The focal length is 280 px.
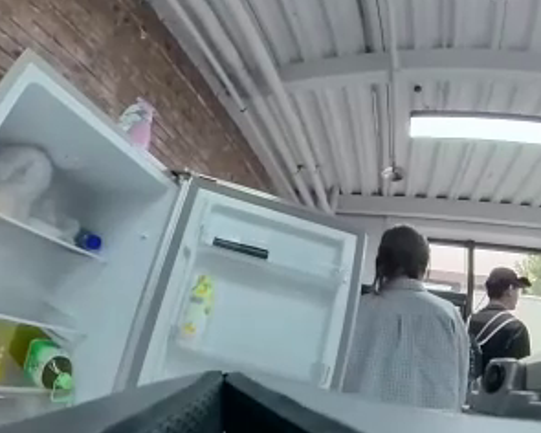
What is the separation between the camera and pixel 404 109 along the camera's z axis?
6.797 feet

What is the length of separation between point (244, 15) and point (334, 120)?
130.1 cm

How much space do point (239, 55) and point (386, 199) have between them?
92.53 inches

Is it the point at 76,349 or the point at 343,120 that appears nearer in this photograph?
the point at 76,349

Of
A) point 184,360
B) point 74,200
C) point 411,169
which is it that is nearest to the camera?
point 184,360

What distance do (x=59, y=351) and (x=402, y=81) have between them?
7.055 feet

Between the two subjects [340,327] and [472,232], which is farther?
[472,232]

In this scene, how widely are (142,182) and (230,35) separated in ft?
4.447

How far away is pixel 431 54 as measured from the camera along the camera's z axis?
1.558m

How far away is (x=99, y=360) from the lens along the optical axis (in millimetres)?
546

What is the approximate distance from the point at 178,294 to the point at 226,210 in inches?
9.18

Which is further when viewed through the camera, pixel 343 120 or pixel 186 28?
pixel 343 120

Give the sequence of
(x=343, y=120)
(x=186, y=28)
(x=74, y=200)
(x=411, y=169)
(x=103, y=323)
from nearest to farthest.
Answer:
1. (x=103, y=323)
2. (x=74, y=200)
3. (x=186, y=28)
4. (x=343, y=120)
5. (x=411, y=169)

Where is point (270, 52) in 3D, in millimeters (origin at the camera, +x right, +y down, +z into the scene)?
(25, -1153, 1825)

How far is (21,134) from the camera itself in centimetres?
49.9

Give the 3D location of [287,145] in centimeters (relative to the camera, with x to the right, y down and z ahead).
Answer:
(14.3, -59.1, 231.1)

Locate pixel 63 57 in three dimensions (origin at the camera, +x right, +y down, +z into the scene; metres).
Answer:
(-0.786, -0.653, 0.838)

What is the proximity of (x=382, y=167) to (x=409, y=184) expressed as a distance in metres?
0.406

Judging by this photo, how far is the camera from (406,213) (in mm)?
3109

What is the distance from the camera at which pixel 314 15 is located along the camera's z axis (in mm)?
1559

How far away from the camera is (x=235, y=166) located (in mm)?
2115

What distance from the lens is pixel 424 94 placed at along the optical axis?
1905 millimetres

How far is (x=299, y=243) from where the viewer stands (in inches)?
27.33
